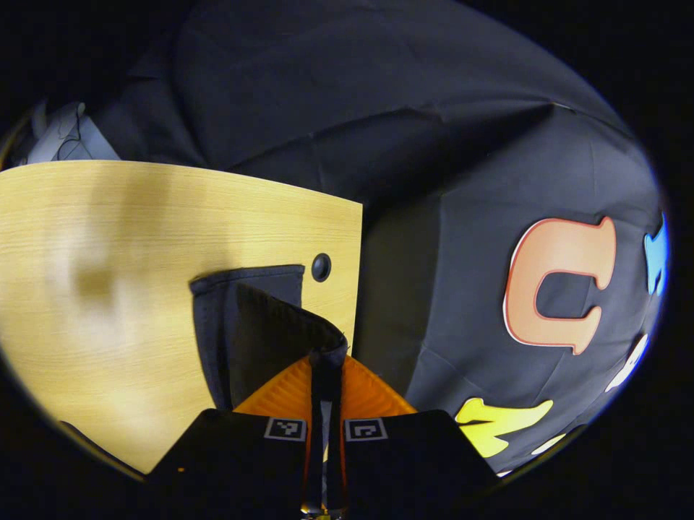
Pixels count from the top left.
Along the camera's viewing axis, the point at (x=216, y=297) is 23.2 cm out.
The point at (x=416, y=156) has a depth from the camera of 41.5 cm.
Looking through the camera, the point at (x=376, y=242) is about 50.5 cm away.
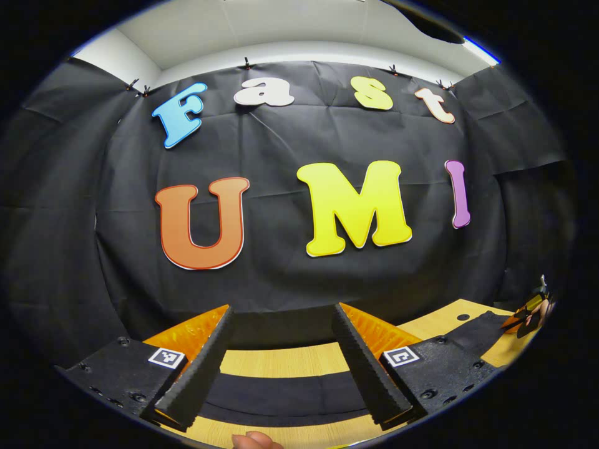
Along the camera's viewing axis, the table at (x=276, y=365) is 42.0 cm out.
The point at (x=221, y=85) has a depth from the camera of 59.0 cm.
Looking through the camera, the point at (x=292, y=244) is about 52.1 cm away.
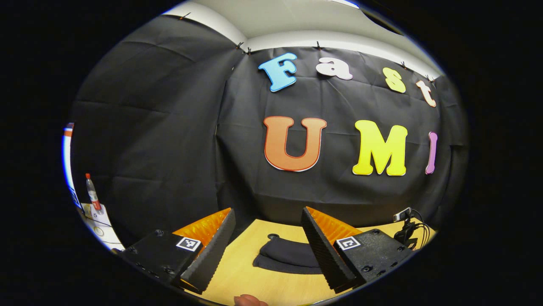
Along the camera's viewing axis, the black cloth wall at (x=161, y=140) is 42.3 cm out.
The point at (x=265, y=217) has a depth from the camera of 64.3 cm.
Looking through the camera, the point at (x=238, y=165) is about 65.0 cm away.
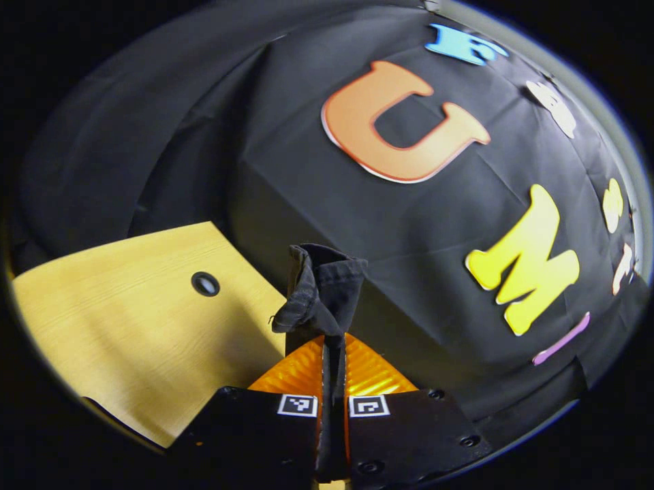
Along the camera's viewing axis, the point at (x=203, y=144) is 39.8 cm out.
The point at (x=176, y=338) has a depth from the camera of 21.9 cm.
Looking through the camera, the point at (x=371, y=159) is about 35.8 cm away.
